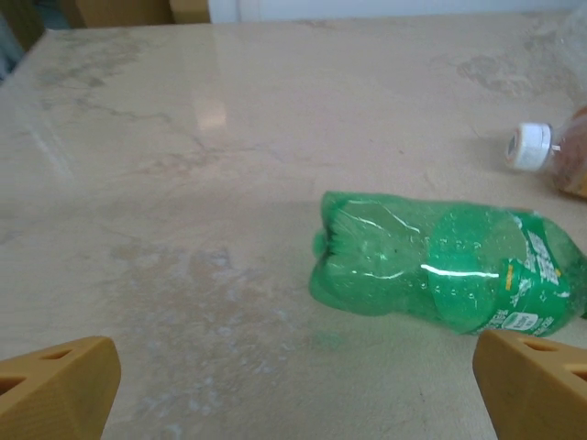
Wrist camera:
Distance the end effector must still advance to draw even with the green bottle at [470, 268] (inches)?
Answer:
Approximately 2.1 in
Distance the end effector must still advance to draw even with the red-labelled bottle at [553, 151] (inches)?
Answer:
Approximately 5.9 in
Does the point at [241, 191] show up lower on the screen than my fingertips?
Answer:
No
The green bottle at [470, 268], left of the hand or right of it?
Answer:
Right
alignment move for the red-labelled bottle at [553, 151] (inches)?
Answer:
Right by 6.4 in; up by 0.5 in
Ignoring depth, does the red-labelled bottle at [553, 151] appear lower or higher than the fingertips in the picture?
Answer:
Higher
